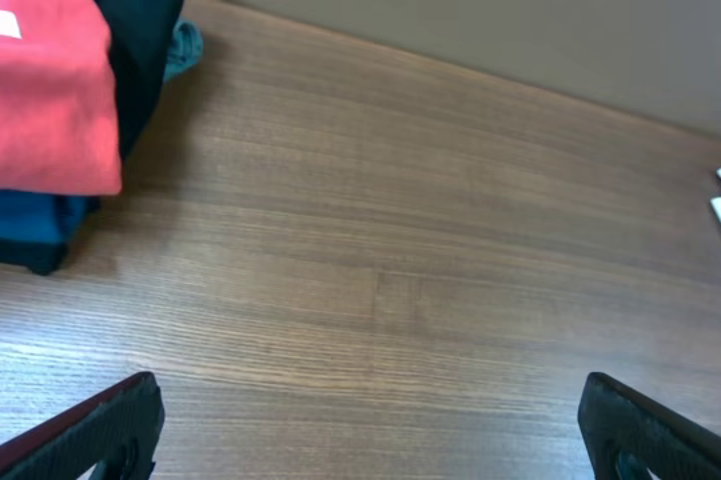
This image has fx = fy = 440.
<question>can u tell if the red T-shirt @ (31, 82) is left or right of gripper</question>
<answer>Left</answer>
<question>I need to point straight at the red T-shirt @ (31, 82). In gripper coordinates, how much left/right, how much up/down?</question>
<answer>7.1 inches to the left / 1.9 inches up</answer>
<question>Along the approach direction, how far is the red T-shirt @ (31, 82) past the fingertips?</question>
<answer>6.7 inches</answer>
